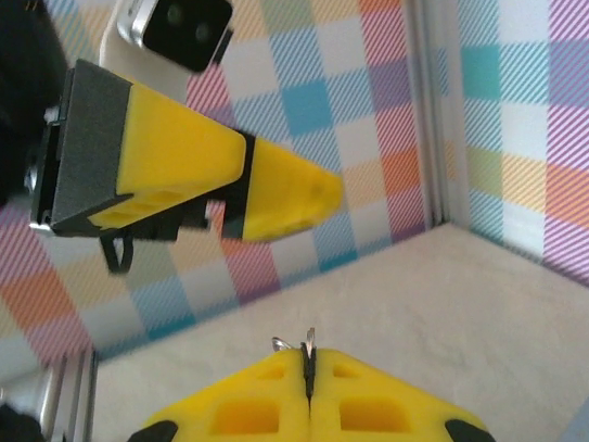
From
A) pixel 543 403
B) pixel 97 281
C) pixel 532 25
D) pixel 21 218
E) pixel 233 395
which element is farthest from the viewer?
pixel 97 281

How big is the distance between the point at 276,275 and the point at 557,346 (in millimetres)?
484

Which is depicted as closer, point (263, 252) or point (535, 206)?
point (535, 206)

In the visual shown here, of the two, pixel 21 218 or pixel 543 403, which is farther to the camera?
pixel 21 218

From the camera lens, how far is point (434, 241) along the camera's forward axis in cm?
82.1

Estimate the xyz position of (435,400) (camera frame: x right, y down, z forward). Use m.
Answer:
(0.023, 0.029, 0.069)

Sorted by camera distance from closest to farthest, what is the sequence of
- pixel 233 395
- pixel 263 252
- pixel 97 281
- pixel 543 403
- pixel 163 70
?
pixel 233 395
pixel 163 70
pixel 543 403
pixel 97 281
pixel 263 252

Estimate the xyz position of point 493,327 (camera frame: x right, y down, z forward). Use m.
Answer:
(0.274, 0.146, 0.582)

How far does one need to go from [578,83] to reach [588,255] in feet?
0.82

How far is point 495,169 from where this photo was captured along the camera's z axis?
74.0cm

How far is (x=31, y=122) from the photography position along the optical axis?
22.8 centimetres

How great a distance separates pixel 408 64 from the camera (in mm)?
800

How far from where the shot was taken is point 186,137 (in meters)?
0.13

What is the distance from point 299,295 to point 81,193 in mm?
637

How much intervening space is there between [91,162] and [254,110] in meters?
0.61

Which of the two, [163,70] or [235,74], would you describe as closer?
[163,70]

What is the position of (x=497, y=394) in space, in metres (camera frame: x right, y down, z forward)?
(0.233, 0.199, 0.485)

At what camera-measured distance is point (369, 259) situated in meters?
0.82

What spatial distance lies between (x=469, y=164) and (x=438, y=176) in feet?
0.28

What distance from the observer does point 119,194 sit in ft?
0.44

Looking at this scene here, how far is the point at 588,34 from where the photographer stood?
0.52 m

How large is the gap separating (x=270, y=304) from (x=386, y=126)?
1.327 feet

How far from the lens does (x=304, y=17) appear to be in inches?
27.69
